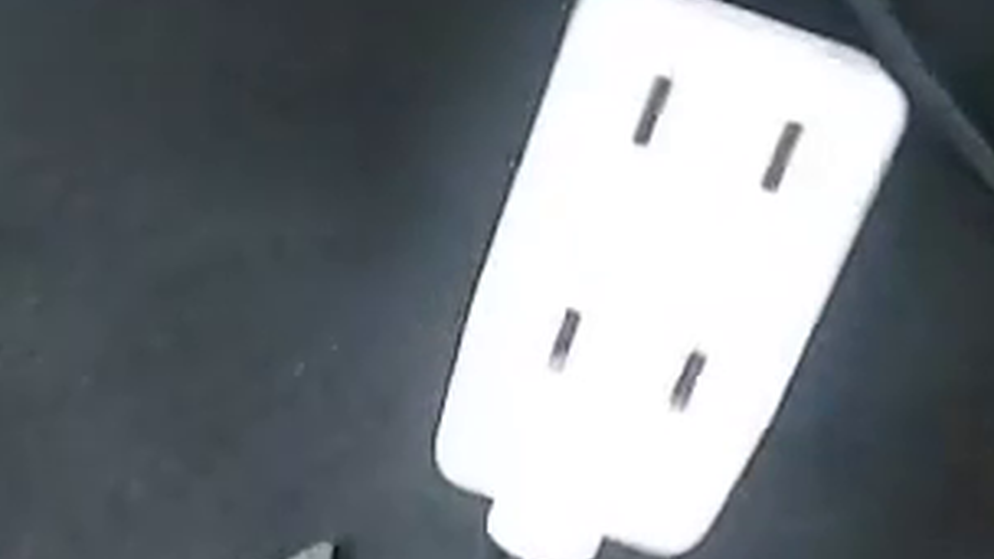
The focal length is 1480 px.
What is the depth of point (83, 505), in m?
0.164
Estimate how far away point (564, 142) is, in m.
0.145
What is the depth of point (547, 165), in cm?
14.6
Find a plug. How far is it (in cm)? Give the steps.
Position in the image: (711, 145)
Edges: (495, 235), (803, 346)
Size in pixels = √((803 - 495)² + (346 - 235)²) = 327 px
Actual size ≈ 3.3 cm
Distance from the camera = focal length · actual size / size in pixels = 1480 · 3.3 / 327 = 14.9 cm
